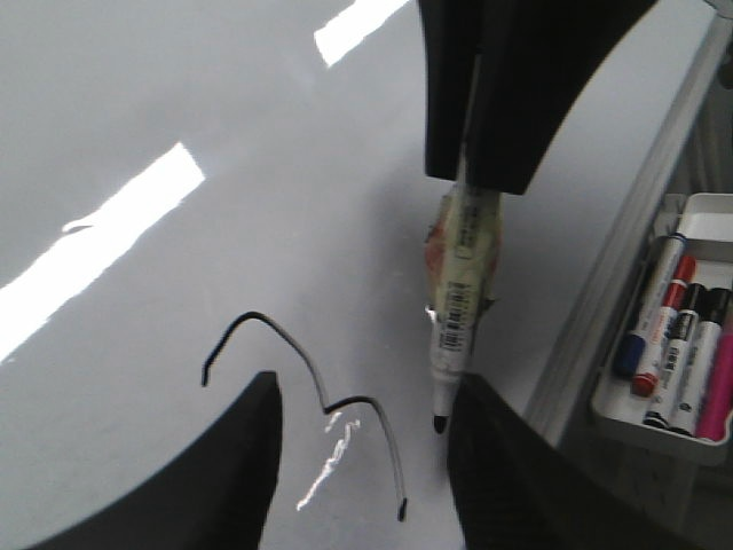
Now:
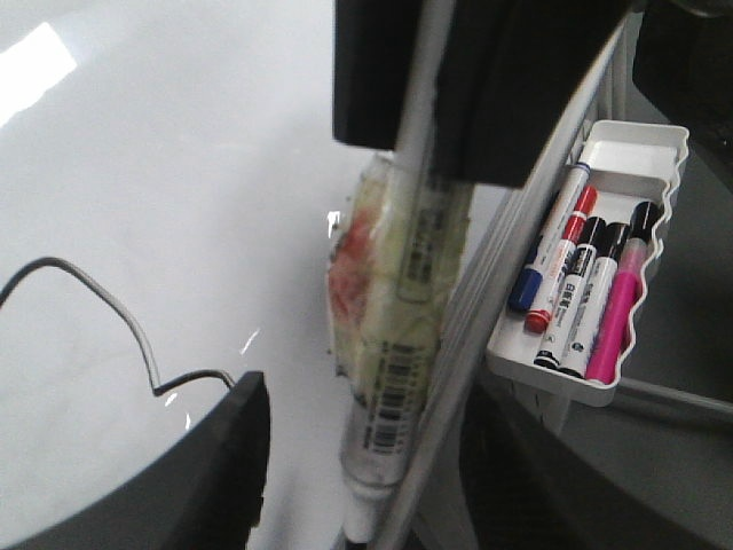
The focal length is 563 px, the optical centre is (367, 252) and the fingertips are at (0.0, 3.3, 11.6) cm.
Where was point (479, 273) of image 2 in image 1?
[576, 330]
